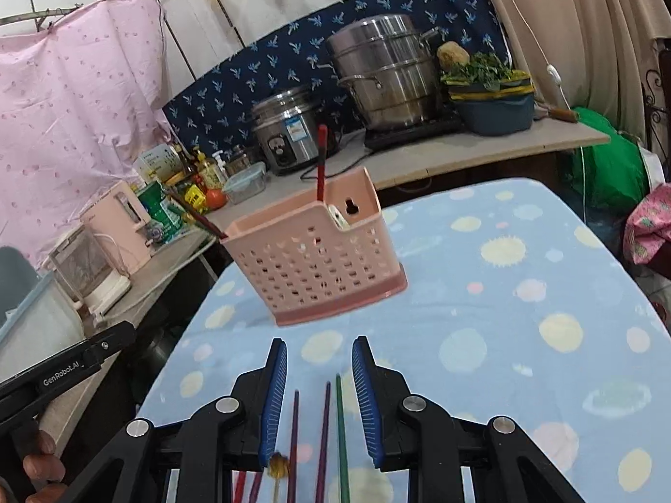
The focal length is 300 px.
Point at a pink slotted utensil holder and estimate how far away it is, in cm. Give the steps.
Position in the image: (316, 263)
Opposite edges: (290, 196), (337, 314)
Apparent size = √((337 - 290)² + (314 - 196)²) = 127 px
Physical size ≈ 15.7 cm
Distance = focal length × physical size / apparent size = 300 × 15.7 / 127 = 37.1 cm
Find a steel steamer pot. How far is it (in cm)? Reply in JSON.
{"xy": [384, 69], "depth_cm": 60.4}
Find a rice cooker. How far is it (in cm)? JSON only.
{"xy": [287, 132], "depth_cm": 83.4}
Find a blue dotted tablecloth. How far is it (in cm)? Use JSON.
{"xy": [510, 312], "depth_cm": 25.5}
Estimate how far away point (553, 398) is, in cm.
16.9
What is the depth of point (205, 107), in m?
1.085
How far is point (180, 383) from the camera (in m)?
0.389
